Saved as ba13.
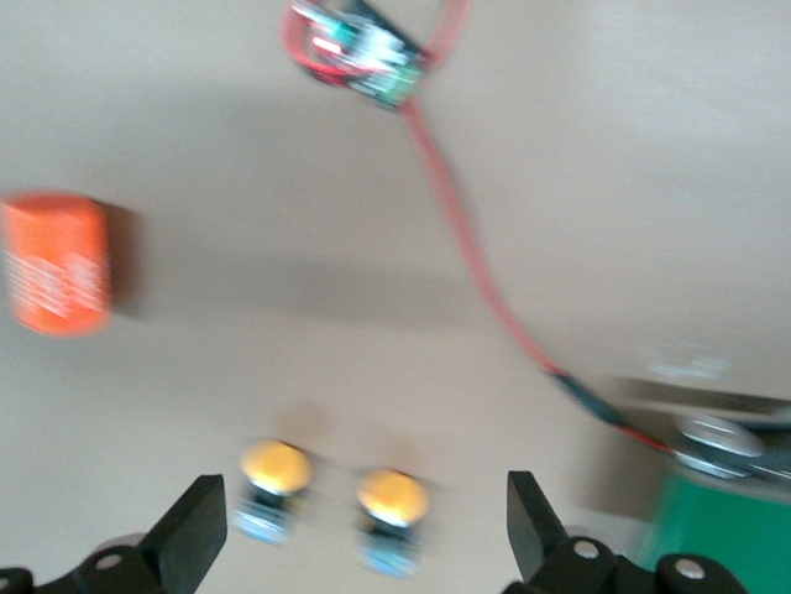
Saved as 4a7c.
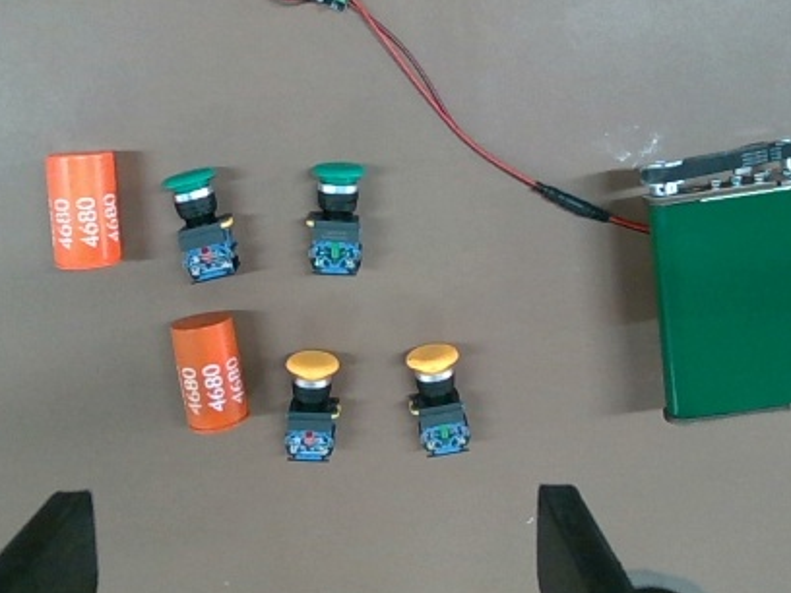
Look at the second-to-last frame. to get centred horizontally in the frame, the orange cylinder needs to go right.
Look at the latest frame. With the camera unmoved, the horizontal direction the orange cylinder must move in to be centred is right.
